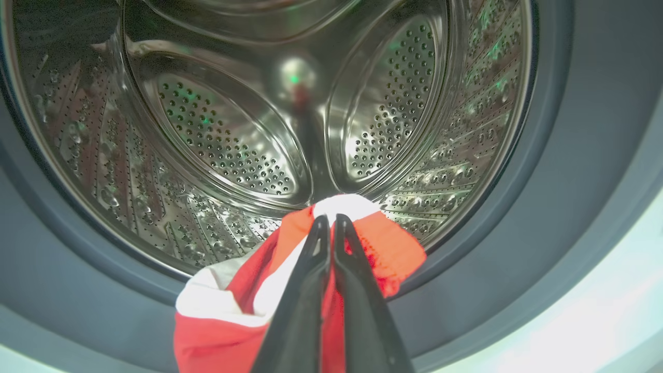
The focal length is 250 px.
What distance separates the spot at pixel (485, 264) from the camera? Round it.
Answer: Roughly 14 centimetres.
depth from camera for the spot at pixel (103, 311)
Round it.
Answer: 16 centimetres or so.
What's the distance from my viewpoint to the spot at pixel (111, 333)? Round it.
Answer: It's 15 centimetres away.
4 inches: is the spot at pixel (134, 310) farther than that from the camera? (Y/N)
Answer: Y.
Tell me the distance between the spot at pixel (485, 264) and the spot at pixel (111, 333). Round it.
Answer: About 24 centimetres apart.
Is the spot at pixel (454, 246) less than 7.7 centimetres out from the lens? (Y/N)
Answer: N.
